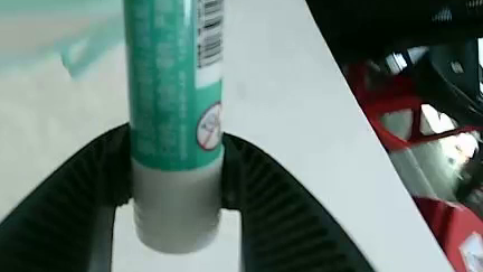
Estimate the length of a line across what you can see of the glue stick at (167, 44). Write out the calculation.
Real span ≈ 2.1 cm
Edge pixels: (128, 44), (223, 44)
Span in pixels = 223 - 128 = 95 px
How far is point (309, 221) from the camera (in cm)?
10.1
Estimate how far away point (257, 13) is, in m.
0.503
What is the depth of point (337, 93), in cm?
53.7
